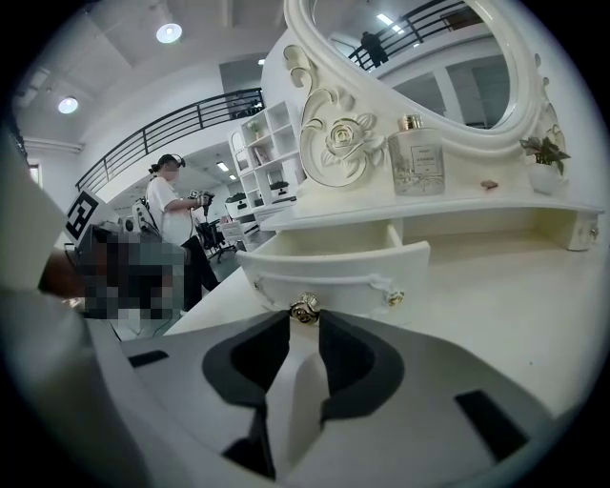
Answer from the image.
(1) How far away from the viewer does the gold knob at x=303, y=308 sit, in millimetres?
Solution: Close to 106 millimetres.
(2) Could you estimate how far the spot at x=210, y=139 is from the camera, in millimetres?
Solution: 2412 millimetres or so.
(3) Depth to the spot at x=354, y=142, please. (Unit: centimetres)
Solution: Looks like 19.1 centimetres.
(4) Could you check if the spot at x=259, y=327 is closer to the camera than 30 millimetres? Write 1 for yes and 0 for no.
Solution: 0
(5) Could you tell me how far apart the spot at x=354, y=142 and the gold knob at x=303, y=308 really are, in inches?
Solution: They're about 9.3 inches apart.
